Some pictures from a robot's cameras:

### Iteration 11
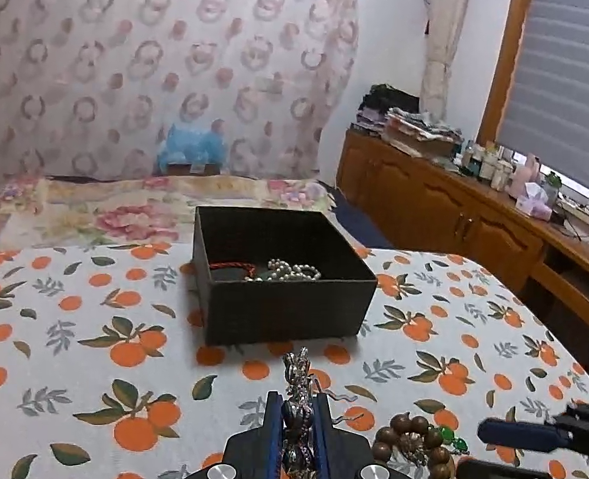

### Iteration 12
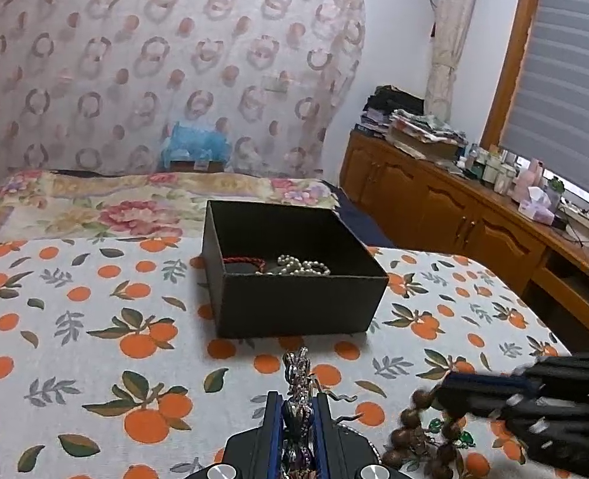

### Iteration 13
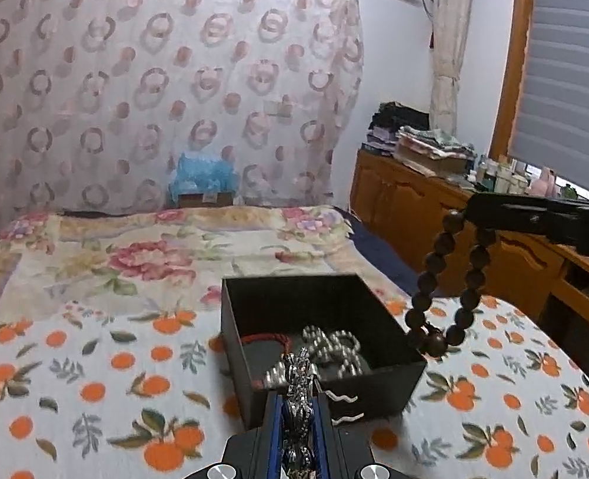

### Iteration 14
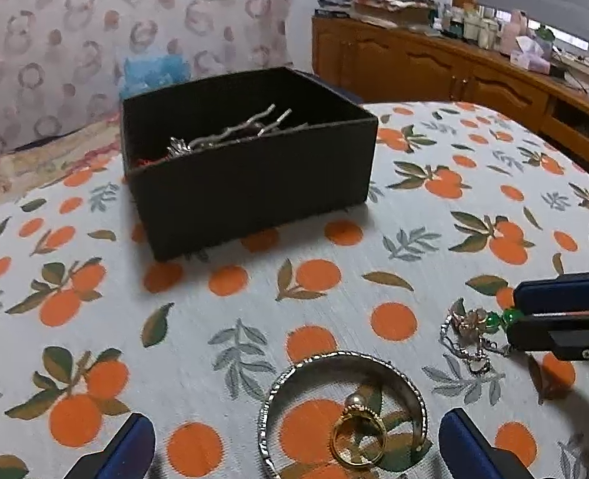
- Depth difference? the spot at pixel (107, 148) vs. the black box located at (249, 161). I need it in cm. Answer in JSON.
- {"value_cm": 84.8}
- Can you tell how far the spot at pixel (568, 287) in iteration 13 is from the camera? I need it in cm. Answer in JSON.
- {"value_cm": 104.1}
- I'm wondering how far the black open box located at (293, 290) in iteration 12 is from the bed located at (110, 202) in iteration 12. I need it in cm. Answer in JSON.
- {"value_cm": 110.2}
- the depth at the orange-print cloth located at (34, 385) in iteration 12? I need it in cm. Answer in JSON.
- {"value_cm": 17.4}
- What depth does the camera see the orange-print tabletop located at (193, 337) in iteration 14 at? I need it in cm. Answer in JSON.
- {"value_cm": 14.7}
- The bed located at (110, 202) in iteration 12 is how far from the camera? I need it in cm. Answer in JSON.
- {"value_cm": 113.7}
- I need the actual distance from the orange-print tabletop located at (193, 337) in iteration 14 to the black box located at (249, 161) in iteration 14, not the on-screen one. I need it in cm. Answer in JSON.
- {"value_cm": 8.4}
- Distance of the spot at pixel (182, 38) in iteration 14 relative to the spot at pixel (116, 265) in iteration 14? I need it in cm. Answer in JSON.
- {"value_cm": 200.4}
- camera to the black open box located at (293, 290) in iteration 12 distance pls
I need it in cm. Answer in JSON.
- {"value_cm": 24.9}
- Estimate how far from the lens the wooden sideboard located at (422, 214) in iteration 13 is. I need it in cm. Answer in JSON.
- {"value_cm": 181.1}
